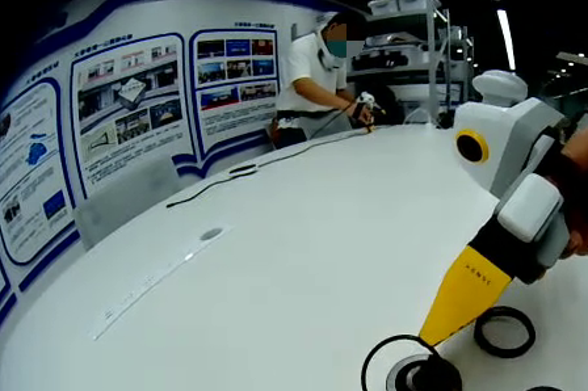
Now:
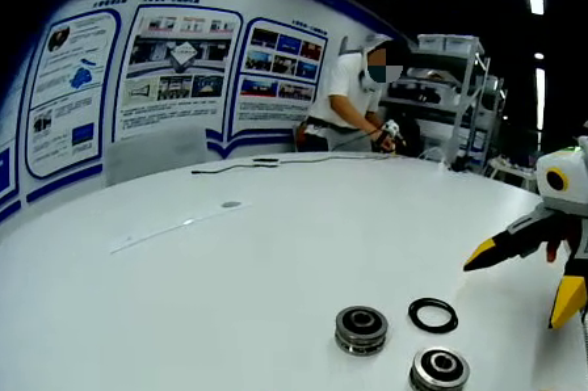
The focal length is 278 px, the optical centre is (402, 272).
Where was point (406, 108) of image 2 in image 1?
[375, 77]
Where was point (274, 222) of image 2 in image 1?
[264, 244]
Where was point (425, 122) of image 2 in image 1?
[399, 87]
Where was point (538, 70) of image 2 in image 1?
[500, 11]
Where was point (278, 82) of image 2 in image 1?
[238, 86]
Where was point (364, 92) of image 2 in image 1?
[328, 71]
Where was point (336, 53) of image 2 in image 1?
[289, 41]
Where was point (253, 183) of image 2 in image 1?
[233, 199]
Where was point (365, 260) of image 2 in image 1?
[388, 270]
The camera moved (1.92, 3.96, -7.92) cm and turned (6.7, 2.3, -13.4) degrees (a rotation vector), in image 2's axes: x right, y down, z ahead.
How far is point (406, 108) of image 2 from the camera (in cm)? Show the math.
In image 1: (375, 77)
Lens distortion: too large to triangulate
Depth ≈ 249.1 cm
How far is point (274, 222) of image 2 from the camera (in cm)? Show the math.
In image 1: (264, 244)
Lens distortion: too large to triangulate
Depth ≈ 40.3 cm
